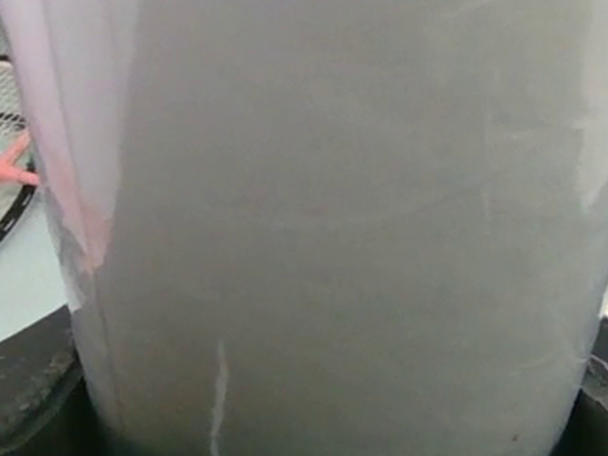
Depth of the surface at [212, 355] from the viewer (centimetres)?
Close to 7.2 cm.
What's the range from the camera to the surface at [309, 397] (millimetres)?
Roughly 73 mm from the viewpoint.
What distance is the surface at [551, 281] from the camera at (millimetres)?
The surface at [551, 281] sits about 69 mm away.
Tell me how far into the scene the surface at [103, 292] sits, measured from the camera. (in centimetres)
7.5 cm.
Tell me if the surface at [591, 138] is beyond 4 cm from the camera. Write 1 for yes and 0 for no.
1
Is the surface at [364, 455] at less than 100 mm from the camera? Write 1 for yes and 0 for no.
1
